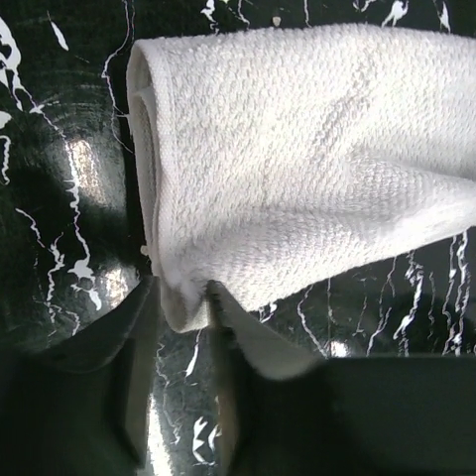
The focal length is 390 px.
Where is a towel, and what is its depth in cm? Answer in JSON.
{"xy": [303, 156], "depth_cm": 18.7}
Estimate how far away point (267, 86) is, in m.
0.160
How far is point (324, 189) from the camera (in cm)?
19.3
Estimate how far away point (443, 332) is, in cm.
31.8
